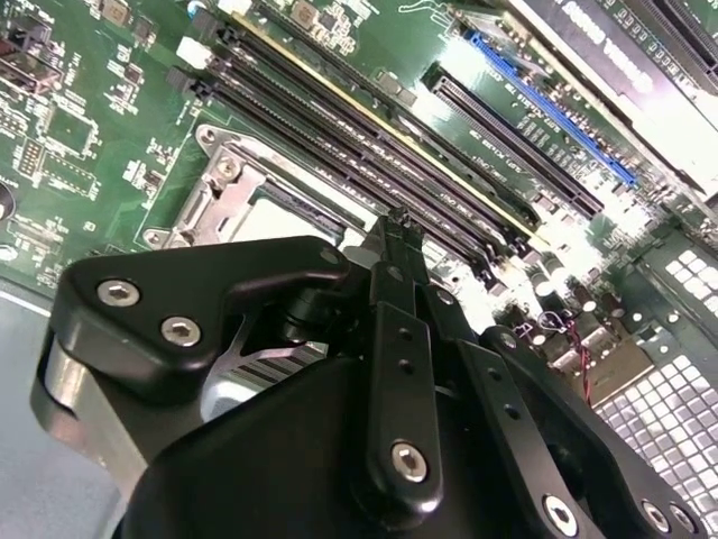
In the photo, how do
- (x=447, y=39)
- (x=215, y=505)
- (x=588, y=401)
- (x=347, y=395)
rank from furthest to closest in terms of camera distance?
(x=588, y=401) → (x=447, y=39) → (x=347, y=395) → (x=215, y=505)

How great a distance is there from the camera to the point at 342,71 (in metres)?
0.160

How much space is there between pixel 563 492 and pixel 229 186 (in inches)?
5.98

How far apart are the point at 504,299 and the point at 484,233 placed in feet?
0.142

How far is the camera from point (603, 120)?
0.350 ft

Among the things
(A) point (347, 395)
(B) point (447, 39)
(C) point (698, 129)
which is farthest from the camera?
(B) point (447, 39)

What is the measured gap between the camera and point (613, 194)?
19.0 cm

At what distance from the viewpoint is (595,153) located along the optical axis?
17.0cm

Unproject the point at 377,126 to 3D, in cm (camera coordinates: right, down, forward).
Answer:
(0.8, -5.3, 16.9)

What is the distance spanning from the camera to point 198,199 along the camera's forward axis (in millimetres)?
181

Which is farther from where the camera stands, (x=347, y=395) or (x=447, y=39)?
(x=447, y=39)

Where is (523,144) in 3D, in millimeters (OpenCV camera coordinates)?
(63, -46, 167)

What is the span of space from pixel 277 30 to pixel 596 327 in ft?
0.625

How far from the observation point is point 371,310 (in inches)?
3.96

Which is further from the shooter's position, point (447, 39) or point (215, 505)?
point (447, 39)

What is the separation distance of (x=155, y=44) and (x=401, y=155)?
97 millimetres

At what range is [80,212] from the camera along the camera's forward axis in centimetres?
19.1

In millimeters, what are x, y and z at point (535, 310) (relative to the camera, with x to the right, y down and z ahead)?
(90, 22, 223)

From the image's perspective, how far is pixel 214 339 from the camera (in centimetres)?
7.5

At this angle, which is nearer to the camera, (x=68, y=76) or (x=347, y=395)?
(x=347, y=395)

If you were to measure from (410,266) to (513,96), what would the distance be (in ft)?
0.273

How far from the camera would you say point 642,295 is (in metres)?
0.211

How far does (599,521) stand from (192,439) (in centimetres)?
7.3
